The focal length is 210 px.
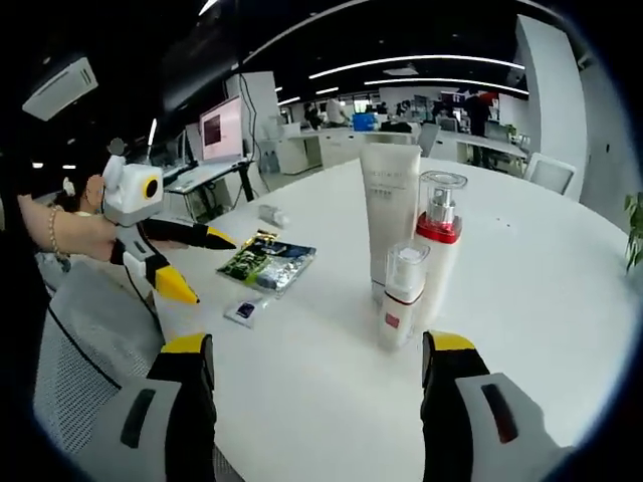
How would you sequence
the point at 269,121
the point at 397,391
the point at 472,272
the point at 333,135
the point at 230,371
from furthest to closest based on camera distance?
the point at 269,121 → the point at 333,135 → the point at 472,272 → the point at 230,371 → the point at 397,391

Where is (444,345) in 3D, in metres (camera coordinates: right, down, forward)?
(0.060, 0.049, 0.078)

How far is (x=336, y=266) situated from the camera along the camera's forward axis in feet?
1.097

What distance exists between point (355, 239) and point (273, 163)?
397.3 centimetres

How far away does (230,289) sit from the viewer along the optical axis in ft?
1.054

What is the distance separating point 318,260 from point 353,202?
0.805ft

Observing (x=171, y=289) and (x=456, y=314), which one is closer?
(x=171, y=289)

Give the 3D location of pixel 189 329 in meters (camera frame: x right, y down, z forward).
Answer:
(-0.189, 0.130, 0.254)

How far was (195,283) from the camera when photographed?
0.346m

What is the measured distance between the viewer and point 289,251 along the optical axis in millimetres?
382

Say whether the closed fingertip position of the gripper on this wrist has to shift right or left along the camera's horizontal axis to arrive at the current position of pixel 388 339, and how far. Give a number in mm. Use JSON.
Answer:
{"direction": "right", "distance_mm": 62}

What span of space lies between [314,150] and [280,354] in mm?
4012

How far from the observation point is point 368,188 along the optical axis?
195 millimetres

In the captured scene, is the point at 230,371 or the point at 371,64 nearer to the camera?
the point at 230,371

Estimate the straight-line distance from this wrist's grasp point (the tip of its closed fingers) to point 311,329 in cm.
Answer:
12.5

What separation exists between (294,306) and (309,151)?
3941 mm

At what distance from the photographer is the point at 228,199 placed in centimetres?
196.9

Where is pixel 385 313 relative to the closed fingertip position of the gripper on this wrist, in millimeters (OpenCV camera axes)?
(50, 10, 49)

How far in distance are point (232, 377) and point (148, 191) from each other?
233 mm

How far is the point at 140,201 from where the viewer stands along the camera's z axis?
0.175 metres

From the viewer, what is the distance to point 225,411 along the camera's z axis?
153mm

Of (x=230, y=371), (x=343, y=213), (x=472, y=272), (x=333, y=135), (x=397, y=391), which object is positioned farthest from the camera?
(x=333, y=135)

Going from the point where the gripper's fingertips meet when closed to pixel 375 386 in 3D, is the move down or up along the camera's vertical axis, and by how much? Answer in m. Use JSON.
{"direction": "down", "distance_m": 0.085}

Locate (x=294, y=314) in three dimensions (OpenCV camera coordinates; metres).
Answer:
(-0.029, 0.095, 0.264)

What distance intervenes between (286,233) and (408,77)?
229.45 inches

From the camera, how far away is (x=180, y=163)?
46.92 inches

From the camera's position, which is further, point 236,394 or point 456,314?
point 456,314
